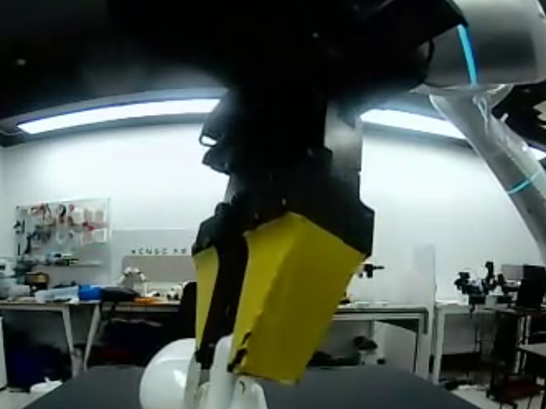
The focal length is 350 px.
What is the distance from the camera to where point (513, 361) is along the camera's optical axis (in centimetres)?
266.5

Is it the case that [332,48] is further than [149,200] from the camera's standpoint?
No

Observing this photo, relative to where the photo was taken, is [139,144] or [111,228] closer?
[111,228]

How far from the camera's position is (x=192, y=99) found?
2863mm

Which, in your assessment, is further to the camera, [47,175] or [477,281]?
[47,175]

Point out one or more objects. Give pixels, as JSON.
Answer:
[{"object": "small white earbud", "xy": [221, 376]}]

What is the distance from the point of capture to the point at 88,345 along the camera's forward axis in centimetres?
227.2

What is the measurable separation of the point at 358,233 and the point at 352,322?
3316mm

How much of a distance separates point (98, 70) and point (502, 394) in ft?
15.289

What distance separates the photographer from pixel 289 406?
45.3cm

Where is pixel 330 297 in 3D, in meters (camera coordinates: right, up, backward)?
(0.014, -0.022, -0.081)

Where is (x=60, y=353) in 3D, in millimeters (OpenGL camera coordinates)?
(-1752, -1147, -2273)

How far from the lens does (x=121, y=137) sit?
131.24 inches

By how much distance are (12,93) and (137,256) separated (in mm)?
2390

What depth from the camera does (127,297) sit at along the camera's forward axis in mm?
2438

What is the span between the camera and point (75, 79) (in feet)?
9.865

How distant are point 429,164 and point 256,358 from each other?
3.950 metres

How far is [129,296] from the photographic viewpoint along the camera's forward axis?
2.448 m
